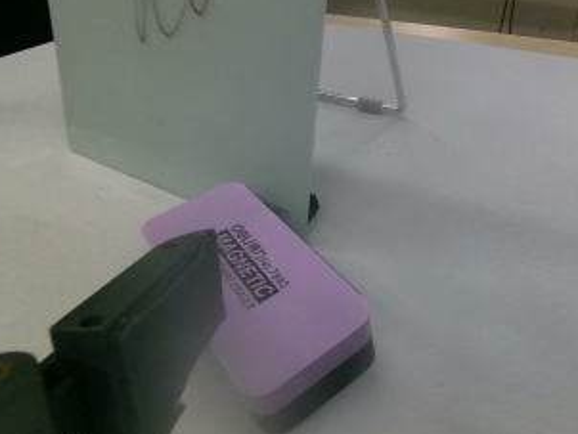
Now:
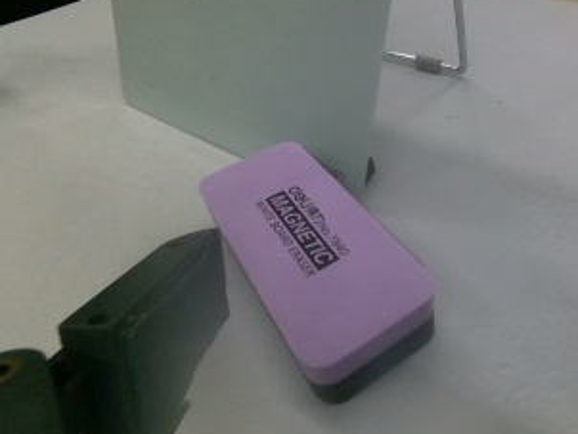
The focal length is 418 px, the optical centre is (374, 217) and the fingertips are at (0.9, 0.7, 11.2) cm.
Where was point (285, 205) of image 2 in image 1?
[228, 243]
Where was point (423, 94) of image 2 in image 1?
[366, 133]
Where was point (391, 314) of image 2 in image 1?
[328, 340]
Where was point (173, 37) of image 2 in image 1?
[118, 84]
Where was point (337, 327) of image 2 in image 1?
[277, 357]
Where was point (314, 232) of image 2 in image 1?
[256, 267]
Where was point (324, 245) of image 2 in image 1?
[264, 279]
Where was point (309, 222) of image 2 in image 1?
[250, 258]
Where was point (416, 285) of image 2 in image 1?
[351, 311]
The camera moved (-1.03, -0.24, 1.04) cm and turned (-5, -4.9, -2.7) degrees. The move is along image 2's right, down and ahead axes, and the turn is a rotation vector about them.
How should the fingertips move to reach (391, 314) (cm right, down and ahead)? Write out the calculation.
In image 1: (328, 340)
Lens distortion: small
With the camera's turn undone = (328, 340) rotated by (5, 4.9, 2.7) degrees = (360, 299)
Disparity in x = 360 - 391 = -31 px
Pixels from centre = 360 - 374 = -14 px
Depth = (focal length × move right - pixels from centre × move ahead) / disparity = (418 × (-1.03) - (-14) × 1.04) / (-31) = (-430.54 - (-14.56)) / (-31) = -415.98 / (-31) = 13.4 cm
Right of the camera = (x - centre x) × depth / focal length = (391 - 374) × 13.4 / 418 = 0.5 cm
Down from the camera = (y - centre y) × depth / focal length = (314 - 217) × 13.4 / 418 = 3.1 cm
Offset = (right, down, depth) - fingertips = (0.5, 3.1, 13.4) - (0.9, 0.7, 11.2) = (-0.4, 2.4, 2.2) cm
Between the fingers? no
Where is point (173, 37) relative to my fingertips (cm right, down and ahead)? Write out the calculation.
In image 1: (118, 84)
Lens distortion: small
With the camera's turn undone = (118, 84) rotated by (5, 4.9, 2.7) degrees = (165, 39)
Disparity in x = 165 - 173 = -8 px, too small to triangulate
Estimated depth ≈ 24.1 cm
Right of the camera ≈ -11.7 cm
Down from the camera ≈ -10.5 cm
Offset = (right, down, depth) - fingertips = (-11.7, -10.5, 24.1) - (0.9, 0.7, 11.2) = (-12.6, -11.2, 12.9) cm
Between the fingers? no
